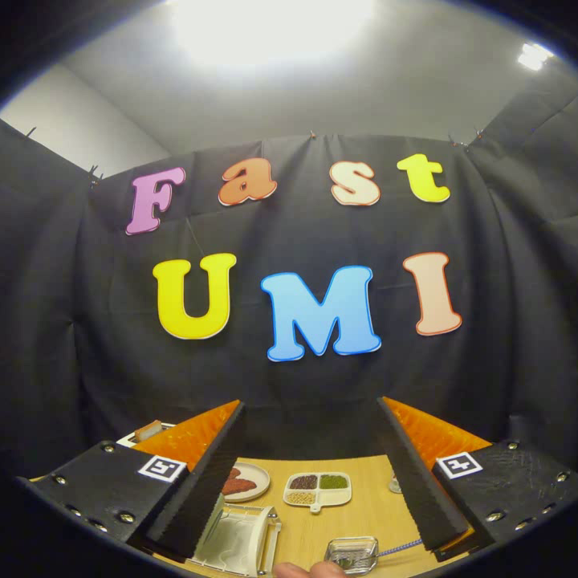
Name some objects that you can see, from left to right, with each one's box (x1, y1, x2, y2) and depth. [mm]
- pink letter: [126, 167, 185, 235], 824 mm
- yellow letter: [153, 253, 236, 340], 785 mm
- orange letter a: [218, 157, 277, 206], 831 mm
- white round plate: [224, 462, 271, 503], 525 mm
- blue letter M: [261, 266, 381, 362], 762 mm
- yellow letter: [397, 153, 450, 202], 828 mm
- pink letter: [403, 252, 462, 336], 744 mm

